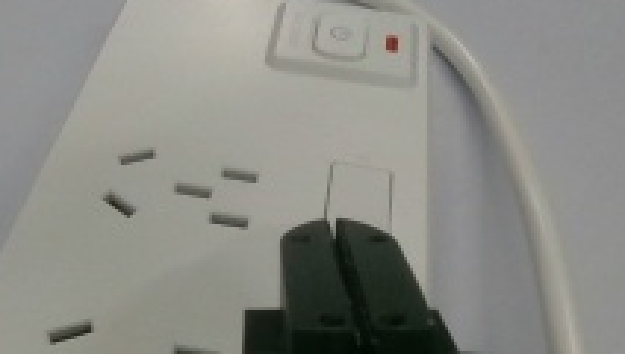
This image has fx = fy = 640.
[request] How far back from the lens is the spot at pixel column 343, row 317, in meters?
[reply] 0.08
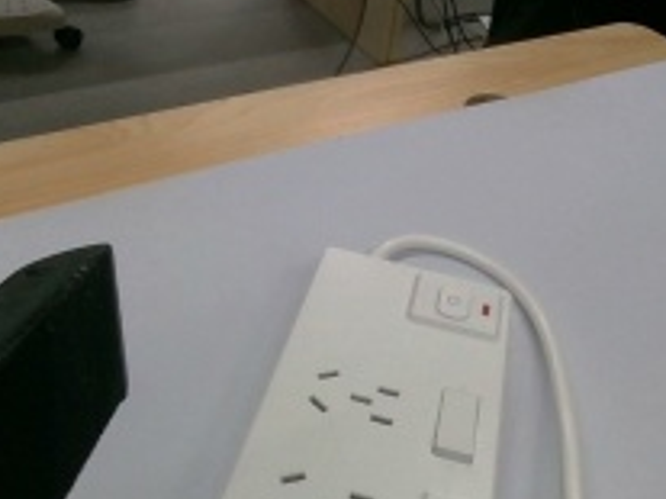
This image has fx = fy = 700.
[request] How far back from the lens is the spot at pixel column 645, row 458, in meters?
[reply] 0.28
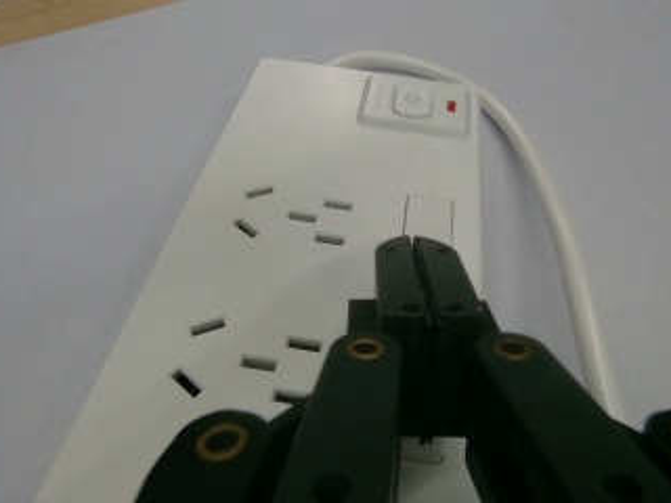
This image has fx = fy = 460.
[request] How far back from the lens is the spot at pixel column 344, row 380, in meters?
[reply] 0.06
